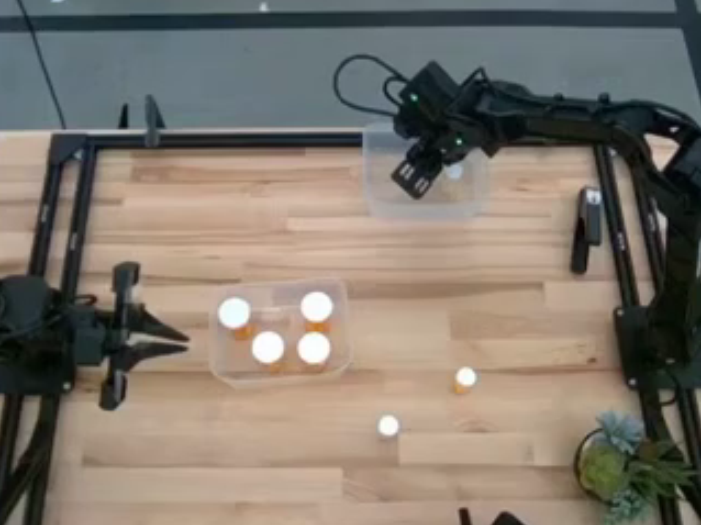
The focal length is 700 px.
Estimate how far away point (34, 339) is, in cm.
85.5
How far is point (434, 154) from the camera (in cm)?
104.2
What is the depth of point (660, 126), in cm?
76.6
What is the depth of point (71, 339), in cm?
85.2
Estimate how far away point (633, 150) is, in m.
0.748
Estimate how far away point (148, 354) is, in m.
0.870
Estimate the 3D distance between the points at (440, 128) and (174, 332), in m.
0.460
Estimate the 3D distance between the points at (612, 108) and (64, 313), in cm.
68.5
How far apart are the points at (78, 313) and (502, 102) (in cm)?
56.6
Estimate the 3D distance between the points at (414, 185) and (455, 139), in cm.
10.5
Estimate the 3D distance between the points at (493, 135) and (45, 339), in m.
0.610
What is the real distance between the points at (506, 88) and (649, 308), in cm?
34.8
